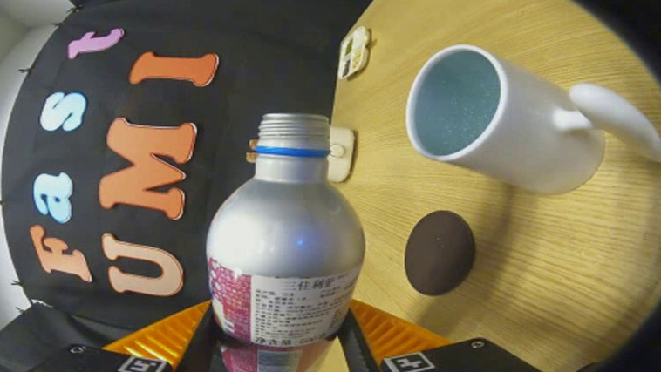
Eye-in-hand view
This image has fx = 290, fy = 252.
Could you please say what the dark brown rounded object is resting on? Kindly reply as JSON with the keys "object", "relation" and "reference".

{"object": "dark brown rounded object", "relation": "on", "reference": "table"}

Give me the depth of the silver bottle located at (285, 227). Reply in plain English.

As far as I can tell, the silver bottle located at (285, 227) is 0.096 metres from the camera.

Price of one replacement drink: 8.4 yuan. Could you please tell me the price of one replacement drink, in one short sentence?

One replacement drink costs 8.4 yuan.

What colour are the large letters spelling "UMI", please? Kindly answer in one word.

Orange

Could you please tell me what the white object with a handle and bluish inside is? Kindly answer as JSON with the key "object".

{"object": "mug"}

Tell me how far into the scene the spot at (203, 158) sits, measured from the camera. Reply in plain English.

Measured from the camera, the spot at (203, 158) is 0.818 metres away.

